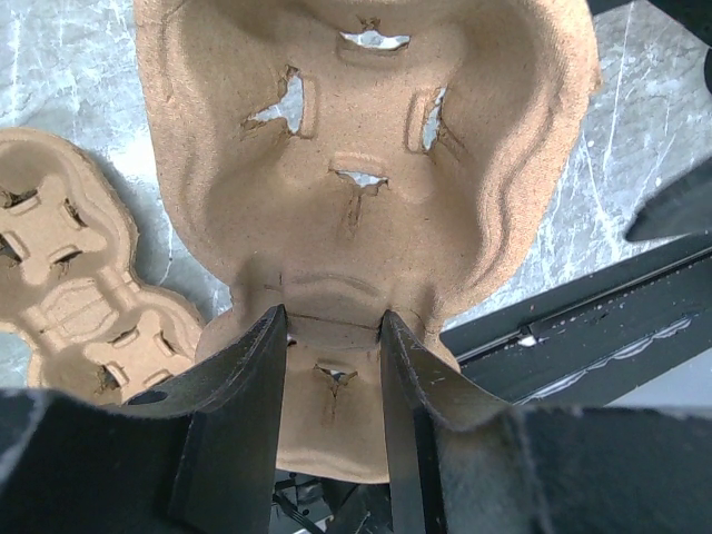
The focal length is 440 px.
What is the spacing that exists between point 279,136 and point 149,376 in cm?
24.5

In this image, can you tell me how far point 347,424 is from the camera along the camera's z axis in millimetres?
166

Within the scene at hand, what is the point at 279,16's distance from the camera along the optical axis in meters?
0.121

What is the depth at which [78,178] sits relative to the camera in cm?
25.2

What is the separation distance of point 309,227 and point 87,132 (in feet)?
0.798

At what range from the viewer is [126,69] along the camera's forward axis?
1.000 feet

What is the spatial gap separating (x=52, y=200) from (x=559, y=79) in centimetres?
30.5

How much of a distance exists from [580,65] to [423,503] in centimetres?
9.0

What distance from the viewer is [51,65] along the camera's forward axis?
0.953 feet

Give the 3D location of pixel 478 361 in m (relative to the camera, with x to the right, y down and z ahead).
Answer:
(0.124, 0.091, 0.432)

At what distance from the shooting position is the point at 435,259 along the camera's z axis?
140mm

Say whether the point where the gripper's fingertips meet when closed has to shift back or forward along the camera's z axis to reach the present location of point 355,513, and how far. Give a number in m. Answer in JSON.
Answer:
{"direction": "forward", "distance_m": 0.133}

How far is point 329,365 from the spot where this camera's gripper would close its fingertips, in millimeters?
25

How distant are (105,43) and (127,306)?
0.184 meters

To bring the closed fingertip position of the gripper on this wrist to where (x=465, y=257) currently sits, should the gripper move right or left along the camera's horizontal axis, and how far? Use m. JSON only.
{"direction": "right", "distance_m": 0.039}

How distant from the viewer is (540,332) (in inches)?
17.84

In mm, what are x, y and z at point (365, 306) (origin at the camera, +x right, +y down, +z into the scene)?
(4, 12, 142)

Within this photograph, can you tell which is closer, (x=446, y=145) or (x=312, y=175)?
(x=446, y=145)

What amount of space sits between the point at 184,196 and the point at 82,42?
0.851 feet

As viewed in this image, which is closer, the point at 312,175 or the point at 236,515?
the point at 236,515

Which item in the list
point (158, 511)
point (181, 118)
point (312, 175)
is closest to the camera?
point (158, 511)

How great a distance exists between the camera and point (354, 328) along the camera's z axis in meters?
0.147

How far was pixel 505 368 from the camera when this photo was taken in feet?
1.455

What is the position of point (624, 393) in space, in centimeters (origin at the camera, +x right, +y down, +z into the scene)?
(31.2, 14.3, 49.8)

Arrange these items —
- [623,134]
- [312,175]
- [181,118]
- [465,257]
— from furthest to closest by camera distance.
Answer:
[623,134] > [312,175] > [465,257] > [181,118]

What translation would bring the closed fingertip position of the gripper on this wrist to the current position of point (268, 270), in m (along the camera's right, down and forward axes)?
(-0.023, -0.017, -0.003)

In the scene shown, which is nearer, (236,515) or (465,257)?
(236,515)
